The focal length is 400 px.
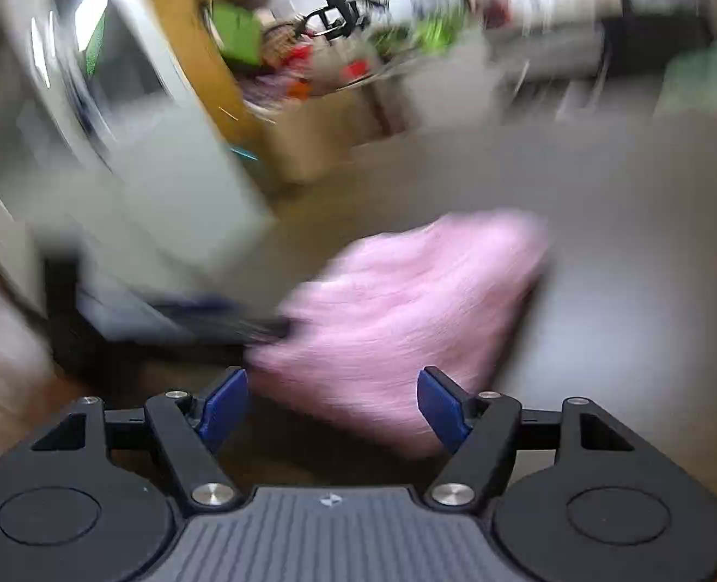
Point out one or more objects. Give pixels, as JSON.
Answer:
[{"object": "towel", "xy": [397, 306]}]

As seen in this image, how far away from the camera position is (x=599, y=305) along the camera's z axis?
0.230m

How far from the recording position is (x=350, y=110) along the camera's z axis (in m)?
1.730

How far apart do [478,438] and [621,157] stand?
1.584ft

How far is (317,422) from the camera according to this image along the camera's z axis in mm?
225

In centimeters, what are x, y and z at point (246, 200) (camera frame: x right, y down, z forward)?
(-41.4, -33.9, 145.0)

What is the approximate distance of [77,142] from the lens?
893mm

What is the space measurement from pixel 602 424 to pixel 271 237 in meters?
0.469

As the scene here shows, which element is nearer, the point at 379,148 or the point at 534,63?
the point at 379,148

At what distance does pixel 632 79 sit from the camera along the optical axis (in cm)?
94.2

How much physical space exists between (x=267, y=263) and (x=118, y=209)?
87.8 cm

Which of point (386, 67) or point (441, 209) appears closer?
point (441, 209)

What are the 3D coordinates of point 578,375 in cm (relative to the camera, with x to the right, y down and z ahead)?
(11.8, 4.5, 19.2)

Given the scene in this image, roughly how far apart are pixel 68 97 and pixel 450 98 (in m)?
1.379

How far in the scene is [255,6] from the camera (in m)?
2.069

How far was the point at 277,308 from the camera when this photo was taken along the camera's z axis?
1.148ft

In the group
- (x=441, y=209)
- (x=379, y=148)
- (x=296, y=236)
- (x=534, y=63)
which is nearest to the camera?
(x=441, y=209)

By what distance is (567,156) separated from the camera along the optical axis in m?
0.445
